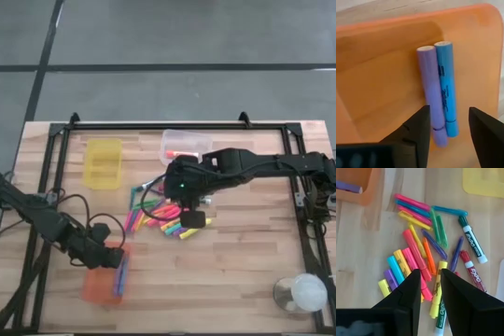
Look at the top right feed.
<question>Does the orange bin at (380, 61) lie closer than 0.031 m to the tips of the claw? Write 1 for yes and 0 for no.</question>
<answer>0</answer>
